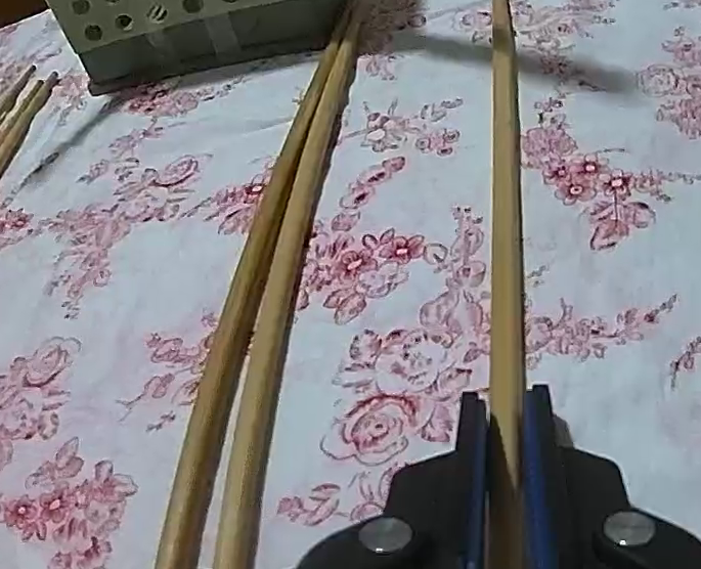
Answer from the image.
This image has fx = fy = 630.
depth check: the point at (107, 203) vs the point at (614, 149), which is farther
=> point at (107, 203)
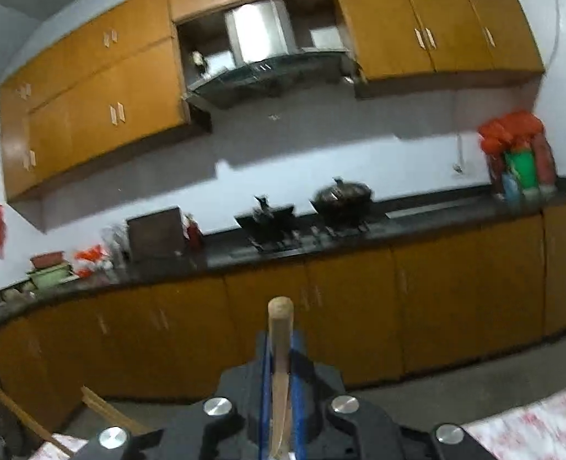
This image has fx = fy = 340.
depth check: the point at (20, 219) vs the point at (172, 372), which is farther
=> point at (20, 219)
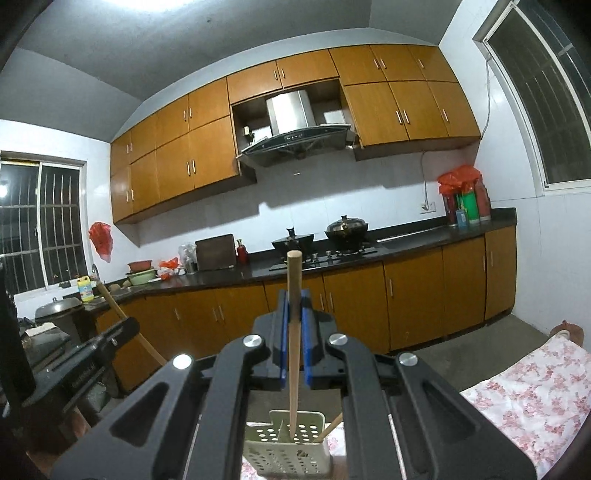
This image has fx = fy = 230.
depth check: the point at (357, 276) vs the point at (197, 250), which is farther
=> point at (197, 250)
